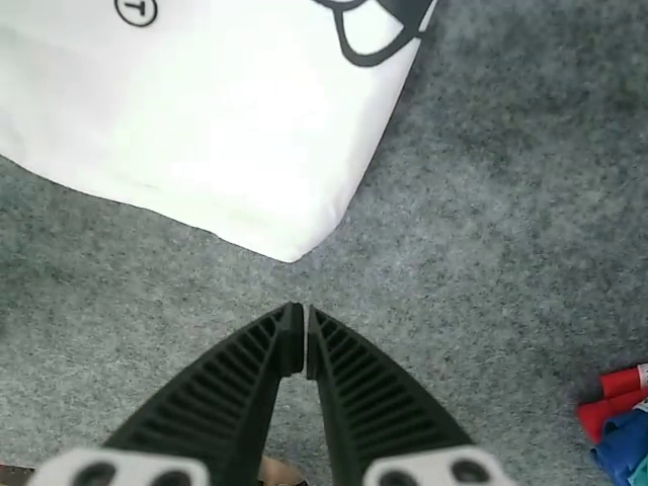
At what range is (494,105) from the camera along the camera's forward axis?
0.17 m

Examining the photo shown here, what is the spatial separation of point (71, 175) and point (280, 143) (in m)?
0.09

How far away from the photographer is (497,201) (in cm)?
18.6

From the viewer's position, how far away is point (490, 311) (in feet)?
0.70

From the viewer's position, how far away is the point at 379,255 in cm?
20.1

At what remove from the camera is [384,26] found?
14.1cm

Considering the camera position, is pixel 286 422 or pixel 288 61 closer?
pixel 288 61

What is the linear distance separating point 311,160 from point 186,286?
0.09 m

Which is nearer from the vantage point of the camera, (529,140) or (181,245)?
(529,140)

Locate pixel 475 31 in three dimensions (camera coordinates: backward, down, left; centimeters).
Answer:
(-15.7, -7.3, -4.8)

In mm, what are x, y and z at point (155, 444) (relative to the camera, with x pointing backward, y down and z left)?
(-79, 35, 31)

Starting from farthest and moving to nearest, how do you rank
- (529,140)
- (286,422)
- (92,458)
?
1. (286,422)
2. (529,140)
3. (92,458)

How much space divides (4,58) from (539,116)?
195mm

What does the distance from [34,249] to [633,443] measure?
10.98 inches

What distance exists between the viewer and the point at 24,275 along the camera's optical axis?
210 millimetres

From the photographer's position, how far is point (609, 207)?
18.5cm

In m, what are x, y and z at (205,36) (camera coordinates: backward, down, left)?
(-0.154, -0.070, 0.043)

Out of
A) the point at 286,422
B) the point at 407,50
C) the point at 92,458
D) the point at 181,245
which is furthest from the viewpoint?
the point at 286,422

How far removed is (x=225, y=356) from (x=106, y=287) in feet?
0.44

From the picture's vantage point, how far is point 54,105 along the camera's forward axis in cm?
17.0

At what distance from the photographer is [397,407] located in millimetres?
92

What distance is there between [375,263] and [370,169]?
44 mm

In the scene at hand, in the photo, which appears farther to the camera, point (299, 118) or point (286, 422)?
point (286, 422)
